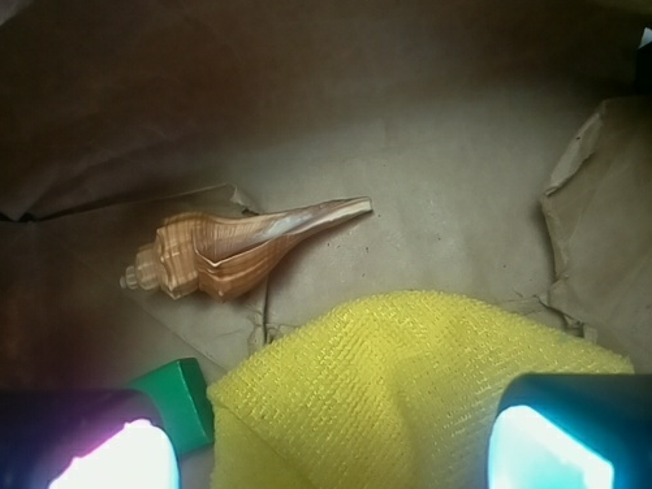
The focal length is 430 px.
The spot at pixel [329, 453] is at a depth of 11.4 cm.
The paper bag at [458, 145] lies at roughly 15.5 cm from the camera.
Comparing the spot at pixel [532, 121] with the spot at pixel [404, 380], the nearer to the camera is the spot at pixel [404, 380].
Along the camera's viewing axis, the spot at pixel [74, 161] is 14.7 cm out.
